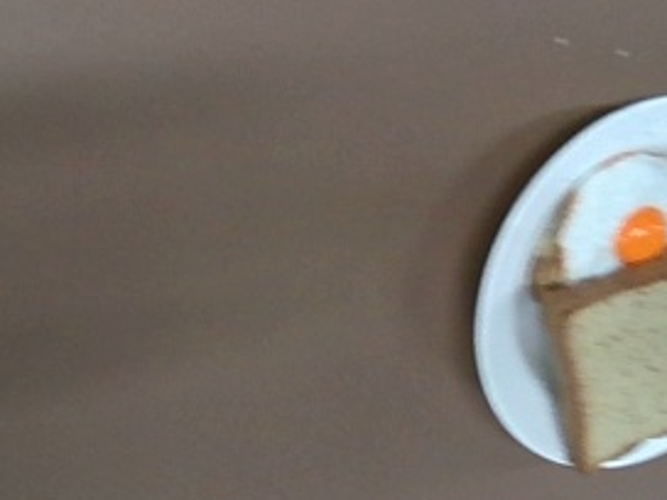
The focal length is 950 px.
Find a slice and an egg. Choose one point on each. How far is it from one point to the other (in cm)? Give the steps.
Slice: pixel (665, 337), depth ≈ 51.3 cm
Egg: pixel (633, 207), depth ≈ 50.9 cm
Gap across the image ≈ 7.3 cm
Depth gap = 51.3 - 50.9 = 0.4 cm
Straight-line distance = √(gap across the image² + depth gap²) = √(7.3² + 0.4²) = 7.3 cm
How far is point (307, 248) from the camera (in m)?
0.485
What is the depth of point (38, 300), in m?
0.445
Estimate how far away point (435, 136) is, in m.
0.489
